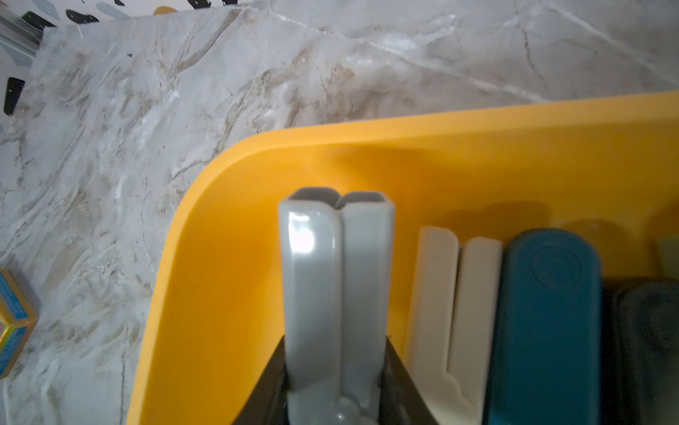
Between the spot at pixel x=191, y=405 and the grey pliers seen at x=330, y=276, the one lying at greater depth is the spot at pixel x=191, y=405.
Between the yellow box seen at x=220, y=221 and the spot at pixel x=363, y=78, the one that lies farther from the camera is the spot at pixel x=363, y=78.
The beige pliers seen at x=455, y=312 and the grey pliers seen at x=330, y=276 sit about 7.3 cm from each other.
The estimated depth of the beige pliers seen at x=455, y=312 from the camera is 10.4 cm.
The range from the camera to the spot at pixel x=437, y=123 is 7.8 cm.
